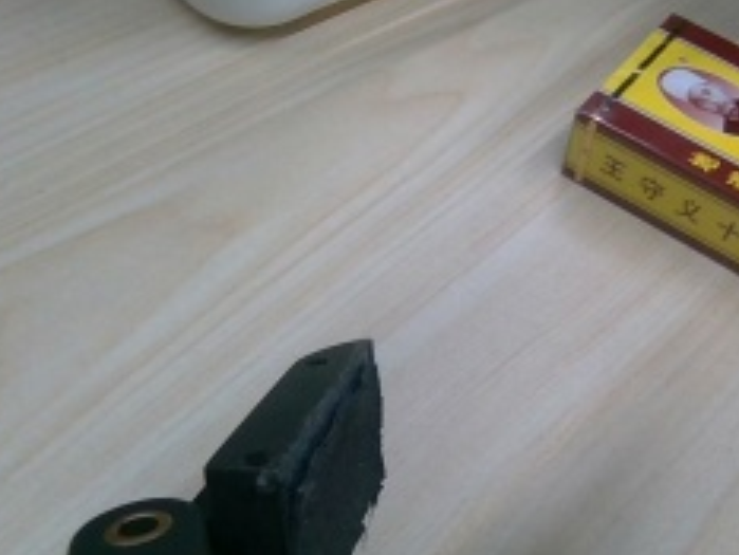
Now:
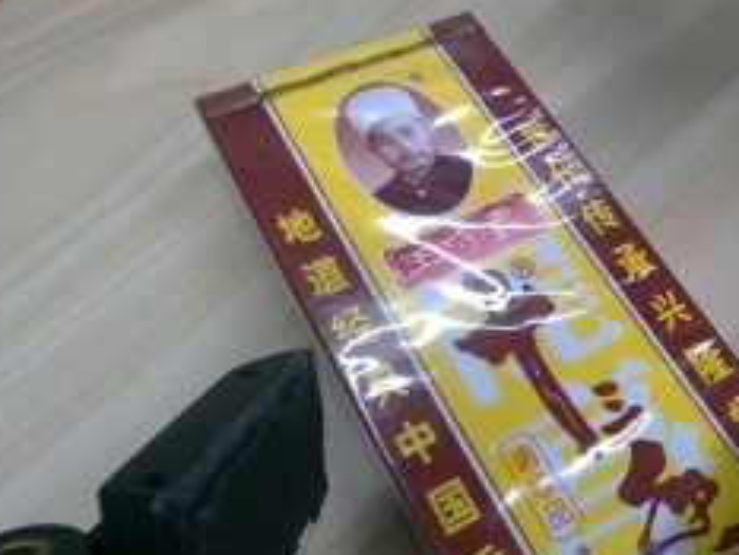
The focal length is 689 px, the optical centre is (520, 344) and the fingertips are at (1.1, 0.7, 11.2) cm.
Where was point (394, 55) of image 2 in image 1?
[660, 50]
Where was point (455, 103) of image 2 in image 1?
[716, 67]
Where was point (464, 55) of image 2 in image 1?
[698, 38]
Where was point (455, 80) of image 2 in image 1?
[704, 55]
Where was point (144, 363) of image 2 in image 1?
[449, 282]
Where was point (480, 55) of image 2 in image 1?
[705, 36]
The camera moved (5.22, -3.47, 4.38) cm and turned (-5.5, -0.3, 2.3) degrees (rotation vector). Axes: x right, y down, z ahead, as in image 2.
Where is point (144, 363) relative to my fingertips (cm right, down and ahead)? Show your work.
Match in image 1: (449, 282)
Lens distortion: small
Without the rotation = (449, 282) rotated by (5.5, 0.3, -2.3) degrees = (448, 217)
Parallax in x = 448 - 144 = 304 px
Pixels from centre = 448 - 520 = -72 px
Depth = (focal length * move right - pixels from centre * move ahead) / parallax = (689 * 5.22 - (-72) * 4.38) / 304 = (3596.58 - (-315.36)) / 304 = 3911.94 / 304 = 12.9 cm
Right of the camera = (x - centre x) * depth / focal length = (144 - 520) * 12.9 / 689 = -7.0 cm
Down from the camera = (y - centre y) * depth / focal length = (363 - 344) * 12.9 / 689 = 0.4 cm
From the fingertips = (right, down, depth) - fingertips = (-7.0, 0.4, 12.9) - (1.1, 0.7, 11.2) = (-8.1, -0.3, 1.7) cm
Between the fingers? no
